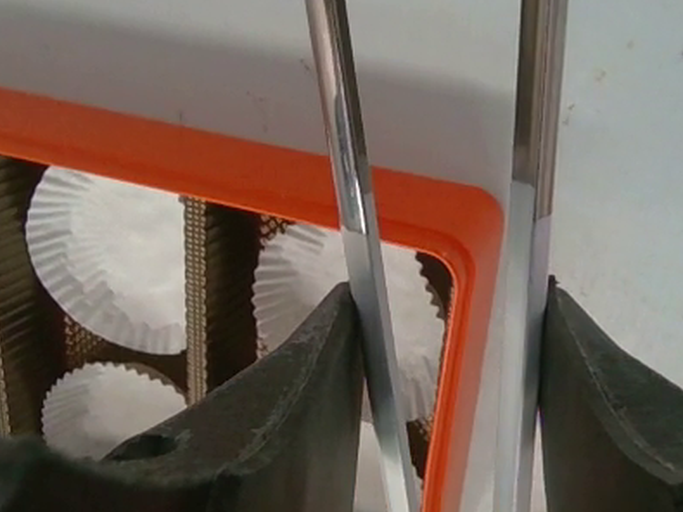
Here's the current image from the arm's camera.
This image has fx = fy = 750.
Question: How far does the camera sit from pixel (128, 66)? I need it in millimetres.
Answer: 330

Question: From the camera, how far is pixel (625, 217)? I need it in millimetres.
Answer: 267

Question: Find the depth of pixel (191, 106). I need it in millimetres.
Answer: 325

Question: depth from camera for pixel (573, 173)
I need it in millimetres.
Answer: 269

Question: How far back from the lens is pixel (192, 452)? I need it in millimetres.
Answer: 74

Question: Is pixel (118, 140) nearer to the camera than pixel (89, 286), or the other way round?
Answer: pixel (118, 140)

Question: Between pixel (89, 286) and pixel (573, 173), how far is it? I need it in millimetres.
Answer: 231

